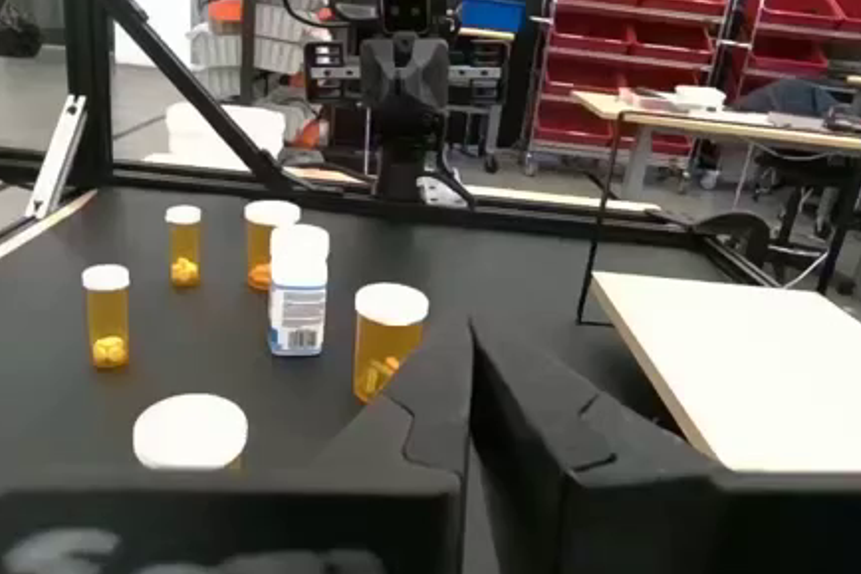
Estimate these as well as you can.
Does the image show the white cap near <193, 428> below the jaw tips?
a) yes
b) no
a)
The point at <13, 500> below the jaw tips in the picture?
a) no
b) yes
b)
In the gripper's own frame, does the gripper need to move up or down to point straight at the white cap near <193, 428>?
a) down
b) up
a)
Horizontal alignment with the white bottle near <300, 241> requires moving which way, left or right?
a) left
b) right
a)
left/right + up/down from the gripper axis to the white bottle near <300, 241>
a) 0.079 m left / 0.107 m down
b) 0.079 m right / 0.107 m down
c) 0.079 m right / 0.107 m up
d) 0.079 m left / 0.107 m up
a)
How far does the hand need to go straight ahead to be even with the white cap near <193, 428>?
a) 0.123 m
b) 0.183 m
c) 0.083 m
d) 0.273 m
a)
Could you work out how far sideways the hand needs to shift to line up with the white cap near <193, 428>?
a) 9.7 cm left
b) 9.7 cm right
a)
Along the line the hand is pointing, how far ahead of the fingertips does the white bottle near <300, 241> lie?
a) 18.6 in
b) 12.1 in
b)
